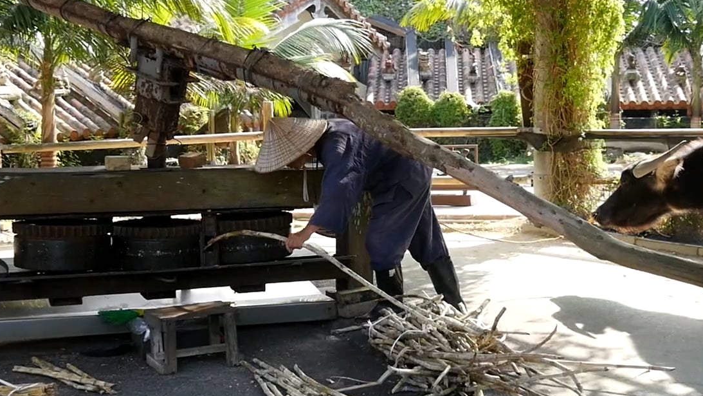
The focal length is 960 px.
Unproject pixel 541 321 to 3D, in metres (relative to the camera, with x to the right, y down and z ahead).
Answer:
(1.15, 0.75, 5.83)

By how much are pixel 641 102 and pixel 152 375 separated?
59.7ft

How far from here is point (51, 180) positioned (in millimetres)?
5016

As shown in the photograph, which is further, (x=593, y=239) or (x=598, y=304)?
(x=598, y=304)

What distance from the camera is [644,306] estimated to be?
250 inches

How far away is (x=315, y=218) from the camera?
15.6ft

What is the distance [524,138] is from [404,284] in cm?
365

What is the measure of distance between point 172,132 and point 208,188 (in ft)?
1.30

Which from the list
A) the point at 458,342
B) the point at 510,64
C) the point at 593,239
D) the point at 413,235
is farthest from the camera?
the point at 510,64

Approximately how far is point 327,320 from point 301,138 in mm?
1276

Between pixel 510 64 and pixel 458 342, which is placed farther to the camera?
pixel 510 64

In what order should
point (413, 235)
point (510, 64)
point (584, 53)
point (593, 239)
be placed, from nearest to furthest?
1. point (593, 239)
2. point (413, 235)
3. point (584, 53)
4. point (510, 64)

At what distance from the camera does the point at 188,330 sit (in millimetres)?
5097

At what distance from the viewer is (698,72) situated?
1990cm

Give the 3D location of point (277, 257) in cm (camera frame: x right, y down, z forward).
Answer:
(-42, 34, 553)

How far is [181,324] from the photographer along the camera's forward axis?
5055 millimetres

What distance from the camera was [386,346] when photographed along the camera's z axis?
4.92 meters

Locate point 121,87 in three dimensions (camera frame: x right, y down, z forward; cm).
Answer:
(-347, -167, 1458)

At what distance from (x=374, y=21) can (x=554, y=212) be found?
21.3 m

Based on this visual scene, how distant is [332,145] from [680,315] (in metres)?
2.66

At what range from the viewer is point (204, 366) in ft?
16.3

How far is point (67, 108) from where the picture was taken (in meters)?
15.2

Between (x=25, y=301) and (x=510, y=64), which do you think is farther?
(x=510, y=64)
